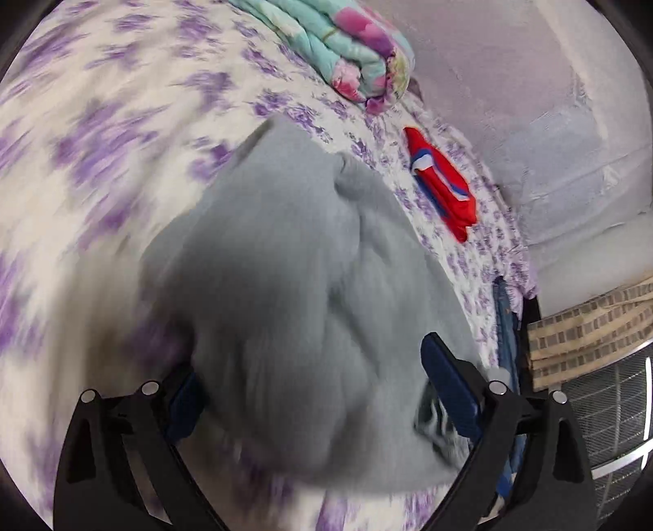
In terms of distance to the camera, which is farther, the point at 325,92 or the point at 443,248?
the point at 443,248

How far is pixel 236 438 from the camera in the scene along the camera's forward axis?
8.8 cm

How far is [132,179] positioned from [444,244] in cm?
43.8

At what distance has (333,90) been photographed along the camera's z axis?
0.277 meters

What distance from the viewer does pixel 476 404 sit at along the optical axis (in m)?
0.062

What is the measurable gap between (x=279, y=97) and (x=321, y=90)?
0.098 metres

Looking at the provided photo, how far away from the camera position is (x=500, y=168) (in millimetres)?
617

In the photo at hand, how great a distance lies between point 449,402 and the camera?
0.254ft

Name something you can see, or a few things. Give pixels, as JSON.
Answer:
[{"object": "pants", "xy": [293, 286]}]

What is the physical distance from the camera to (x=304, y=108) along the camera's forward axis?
0.210 m

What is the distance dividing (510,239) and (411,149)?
602mm

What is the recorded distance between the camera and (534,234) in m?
0.740

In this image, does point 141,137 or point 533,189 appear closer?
point 141,137

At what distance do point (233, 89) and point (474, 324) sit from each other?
1.697 feet

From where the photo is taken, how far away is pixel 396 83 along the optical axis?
27.0cm

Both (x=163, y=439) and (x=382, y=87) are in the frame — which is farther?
(x=382, y=87)

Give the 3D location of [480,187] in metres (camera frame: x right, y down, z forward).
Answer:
(0.475, -0.247, 0.631)

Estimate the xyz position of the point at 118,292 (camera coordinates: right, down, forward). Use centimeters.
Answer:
(-8.5, 1.0, 7.8)
